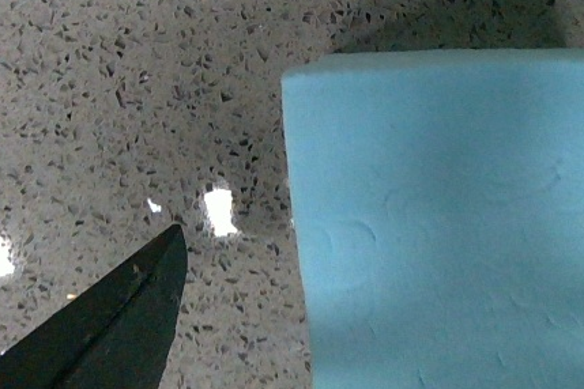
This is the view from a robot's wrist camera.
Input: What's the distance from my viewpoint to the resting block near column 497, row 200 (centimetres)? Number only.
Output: 7.4
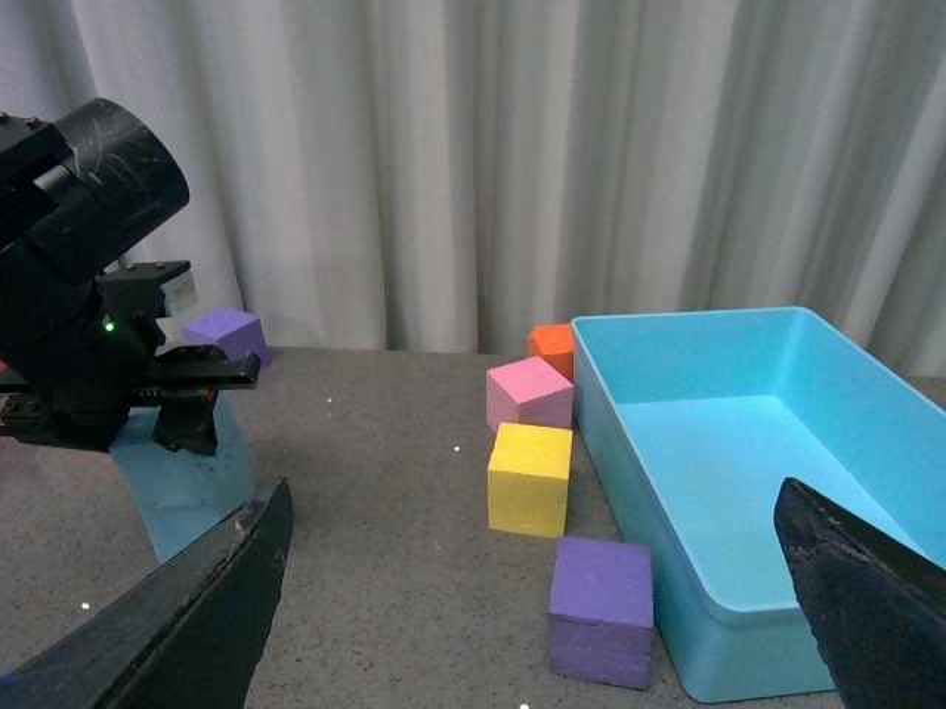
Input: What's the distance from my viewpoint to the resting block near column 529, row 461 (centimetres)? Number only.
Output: 43.1
